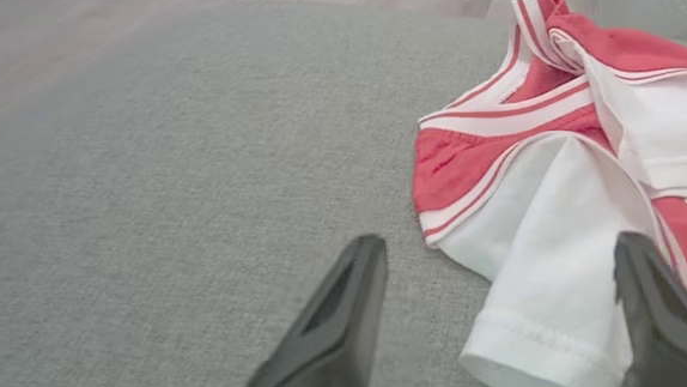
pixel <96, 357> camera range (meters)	0.223
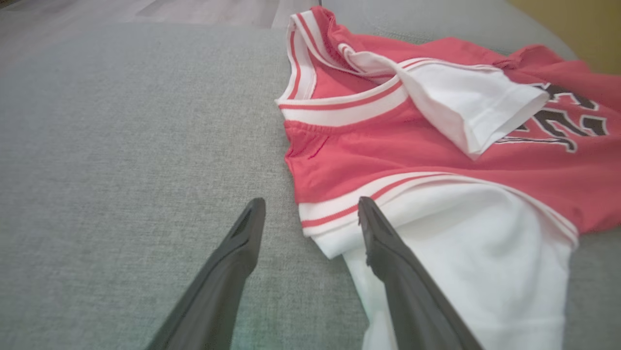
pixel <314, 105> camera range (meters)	0.152
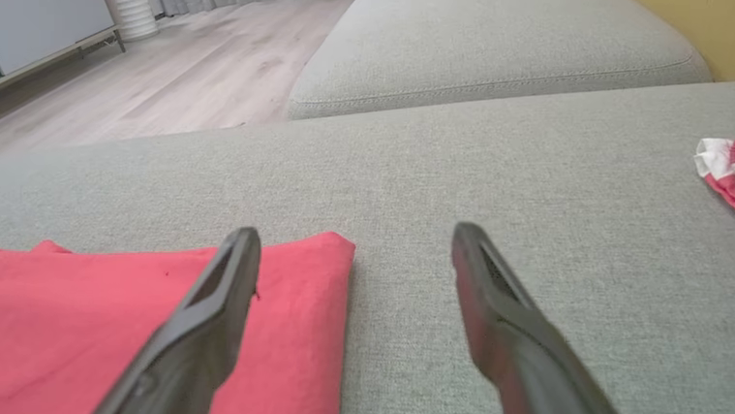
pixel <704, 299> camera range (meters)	0.209
